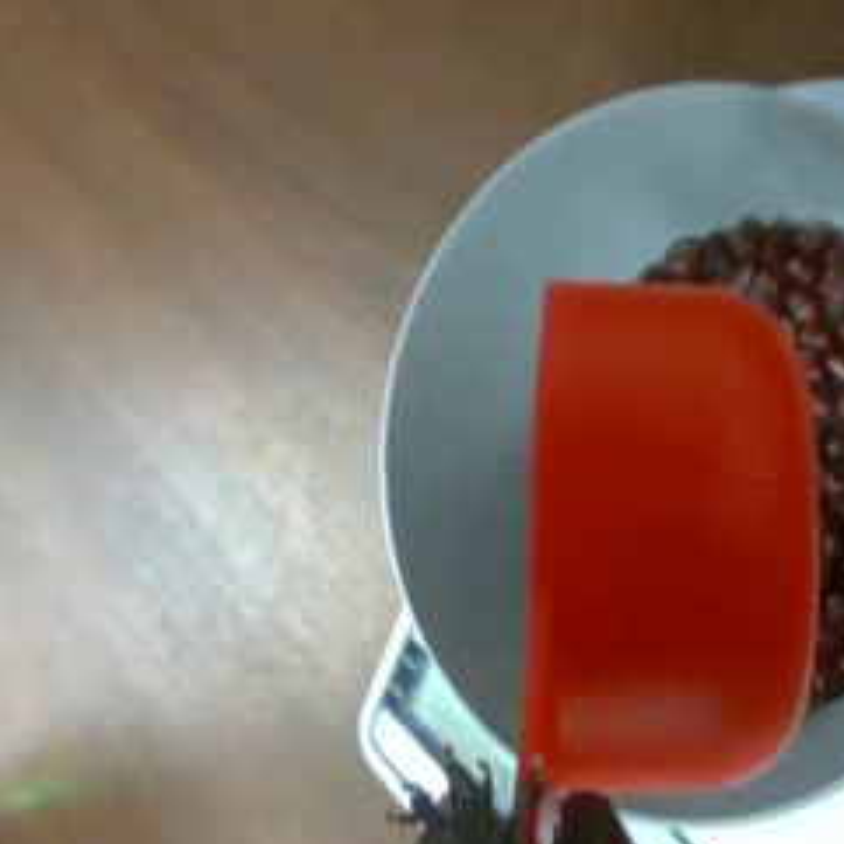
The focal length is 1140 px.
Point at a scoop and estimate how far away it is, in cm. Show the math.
Pixel: (674, 464)
Opposite edges: (663, 788), (685, 288)
Apparent size = √((685 − 663)² + (788 − 288)²) = 500 px
Actual size ≈ 5.1 cm
Distance = focal length × actual size / apparent size = 1140 × 5.1 / 500 = 11.6 cm
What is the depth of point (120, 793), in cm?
41.7
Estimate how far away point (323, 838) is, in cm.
35.1
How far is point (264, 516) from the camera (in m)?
0.37
